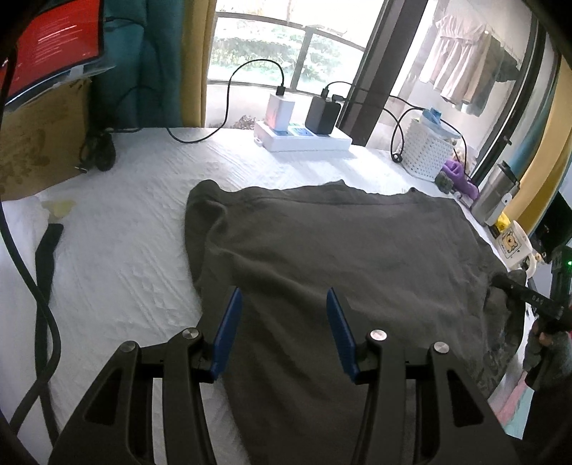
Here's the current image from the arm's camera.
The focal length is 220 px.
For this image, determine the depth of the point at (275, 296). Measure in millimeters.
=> 159 millimeters.
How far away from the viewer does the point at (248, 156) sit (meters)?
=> 0.306 meters.
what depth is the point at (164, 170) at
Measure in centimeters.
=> 23.9 centimeters.
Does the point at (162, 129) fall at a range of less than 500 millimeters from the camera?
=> Yes.
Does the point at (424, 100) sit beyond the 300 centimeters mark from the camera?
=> No.
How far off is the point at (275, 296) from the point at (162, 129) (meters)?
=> 0.340 meters.
